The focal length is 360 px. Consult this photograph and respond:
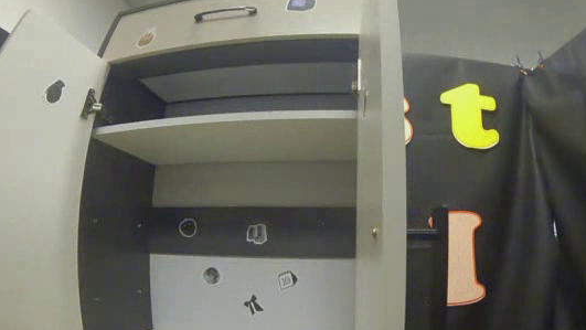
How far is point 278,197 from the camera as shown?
0.744 m

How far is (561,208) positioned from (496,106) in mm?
467

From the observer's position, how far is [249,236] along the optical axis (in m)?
0.729

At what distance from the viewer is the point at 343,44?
22.19 inches

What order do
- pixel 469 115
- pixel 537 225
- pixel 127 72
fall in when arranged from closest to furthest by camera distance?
pixel 127 72 → pixel 537 225 → pixel 469 115

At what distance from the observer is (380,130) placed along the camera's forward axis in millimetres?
225

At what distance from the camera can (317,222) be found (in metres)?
0.716

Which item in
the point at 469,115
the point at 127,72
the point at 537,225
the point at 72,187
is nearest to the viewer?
the point at 72,187

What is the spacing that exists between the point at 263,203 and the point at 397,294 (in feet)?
1.891

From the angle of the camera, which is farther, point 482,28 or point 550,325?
point 482,28

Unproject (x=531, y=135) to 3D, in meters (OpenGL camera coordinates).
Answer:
(0.784, 0.154, -1.003)

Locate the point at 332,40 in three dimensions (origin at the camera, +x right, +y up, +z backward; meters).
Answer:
(0.056, 0.236, -0.553)

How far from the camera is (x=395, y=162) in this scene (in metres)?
0.206

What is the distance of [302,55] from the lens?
0.613 m

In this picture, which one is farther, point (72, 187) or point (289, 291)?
point (289, 291)

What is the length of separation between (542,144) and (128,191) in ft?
3.848

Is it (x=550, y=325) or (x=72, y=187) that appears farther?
(x=550, y=325)

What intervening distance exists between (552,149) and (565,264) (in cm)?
40.4

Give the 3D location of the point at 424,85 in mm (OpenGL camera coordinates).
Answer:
(442, 333, -1163)

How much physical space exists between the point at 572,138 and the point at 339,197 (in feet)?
2.311

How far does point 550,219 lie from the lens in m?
0.862

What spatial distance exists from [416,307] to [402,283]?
2.850 ft

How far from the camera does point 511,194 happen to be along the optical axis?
3.200 feet
